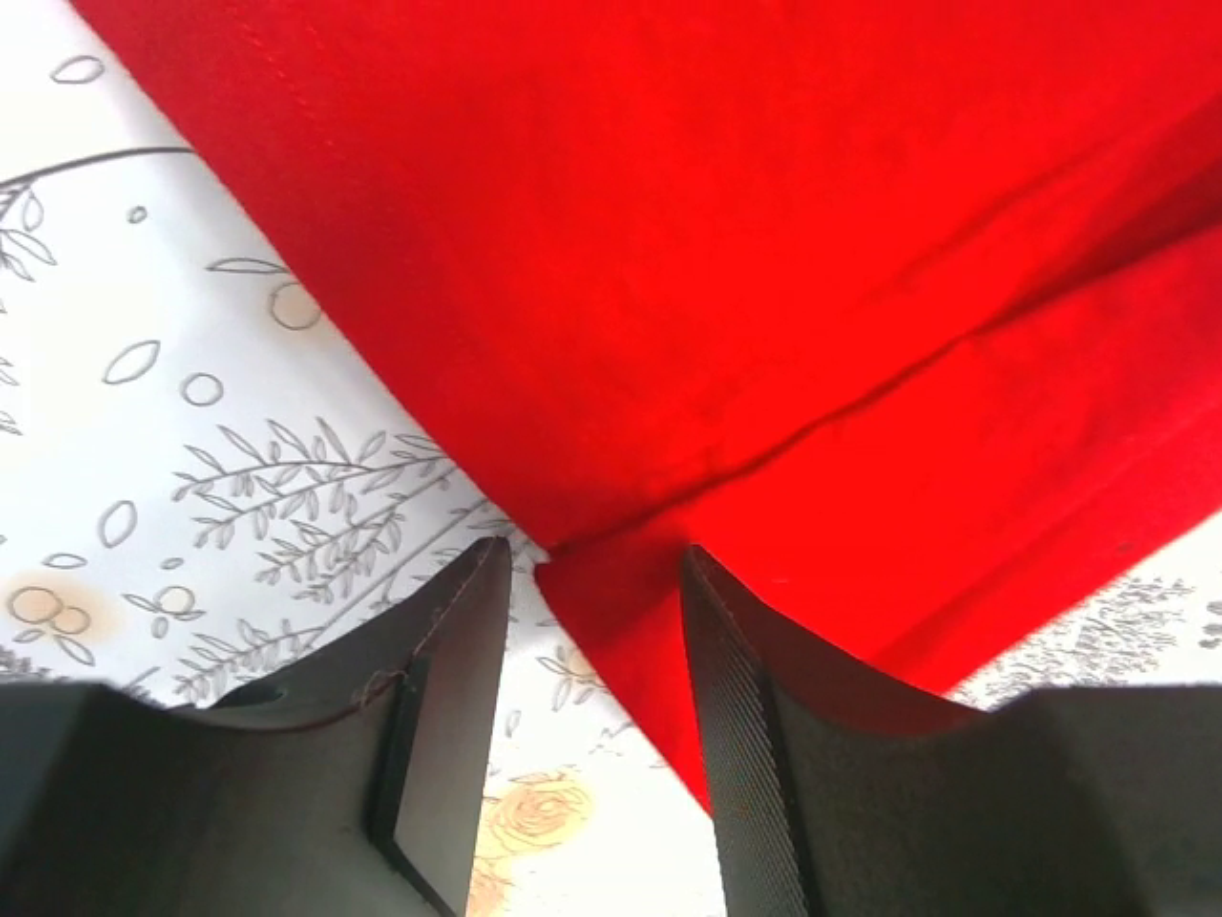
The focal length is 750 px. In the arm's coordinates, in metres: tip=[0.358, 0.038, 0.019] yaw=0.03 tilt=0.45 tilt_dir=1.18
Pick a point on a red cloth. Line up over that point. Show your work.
Red cloth: pixel (833, 291)
Going straight down, the gripper lands at: (585, 545)
Offset right in the picture ≈ 0.047 m
Offset up in the picture ≈ 0.050 m
Picture right, in the arm's axes = (cos(yaw), sin(yaw)) = (cos(0.03), sin(0.03)) = (1.000, 0.030)
Picture up, in the arm's axes = (-sin(yaw), cos(yaw)) = (-0.030, 1.000)
Move = offset right × picture right + offset up × picture up = 0.047 × (1.000, 0.030) + 0.050 × (-0.030, 1.000) = (0.045, 0.051) m
Goal = tip + move = (0.358, 0.038) + (0.045, 0.051) = (0.403, 0.089) m
Distance to move = √(0.045² + 0.051²) = 0.068 m
Lined up before the move (within 0.02 m)? 0.068 ≥ 0.02, so no
